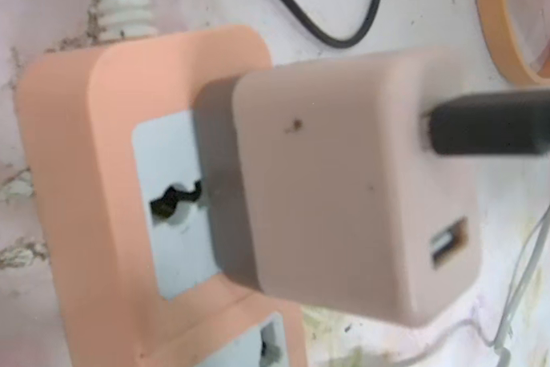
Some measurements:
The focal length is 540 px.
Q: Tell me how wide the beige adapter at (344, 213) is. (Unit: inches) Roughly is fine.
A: 2 in
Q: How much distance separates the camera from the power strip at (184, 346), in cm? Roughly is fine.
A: 11 cm
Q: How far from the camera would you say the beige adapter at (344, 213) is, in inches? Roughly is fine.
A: 3 in
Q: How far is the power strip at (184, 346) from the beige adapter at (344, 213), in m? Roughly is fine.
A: 0.05 m
